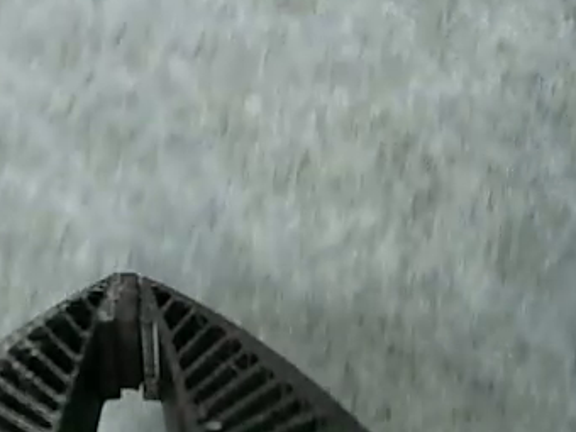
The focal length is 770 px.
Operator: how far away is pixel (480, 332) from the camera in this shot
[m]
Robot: approx. 0.154 meters
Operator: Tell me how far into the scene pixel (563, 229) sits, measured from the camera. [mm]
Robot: approx. 161 millimeters
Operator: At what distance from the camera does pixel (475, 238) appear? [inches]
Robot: approx. 6.2 inches
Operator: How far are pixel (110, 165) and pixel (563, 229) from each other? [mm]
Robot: approx. 89 millimeters
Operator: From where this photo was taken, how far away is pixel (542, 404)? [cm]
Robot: approx. 15.4 centimeters
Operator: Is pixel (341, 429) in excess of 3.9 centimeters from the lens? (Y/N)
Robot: Y
